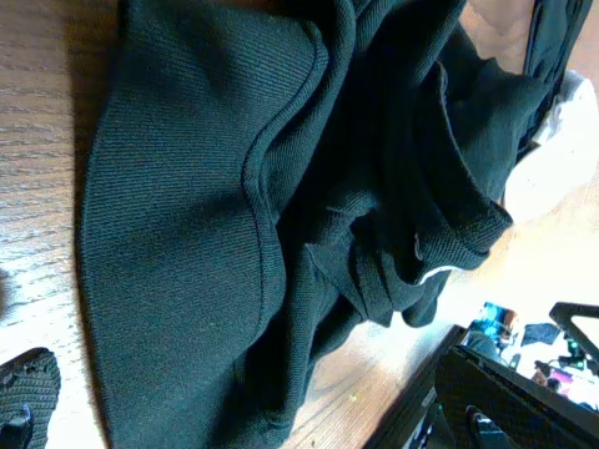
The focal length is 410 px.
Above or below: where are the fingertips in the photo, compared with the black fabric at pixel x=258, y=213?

below

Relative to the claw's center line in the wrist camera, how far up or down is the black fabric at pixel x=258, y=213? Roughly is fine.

up by 1 centimetre

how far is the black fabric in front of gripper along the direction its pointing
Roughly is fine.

6 centimetres

